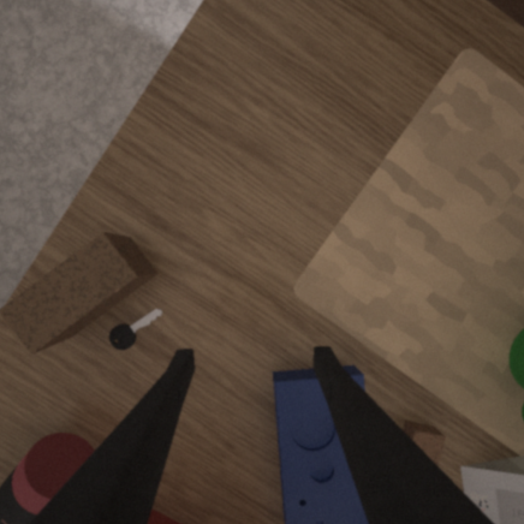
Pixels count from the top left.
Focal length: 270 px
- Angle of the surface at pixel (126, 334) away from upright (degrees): 89°
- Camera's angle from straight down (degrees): 3°
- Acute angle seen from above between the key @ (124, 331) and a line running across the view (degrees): 25°
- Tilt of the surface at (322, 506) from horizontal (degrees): 0°
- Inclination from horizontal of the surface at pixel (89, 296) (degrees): 0°
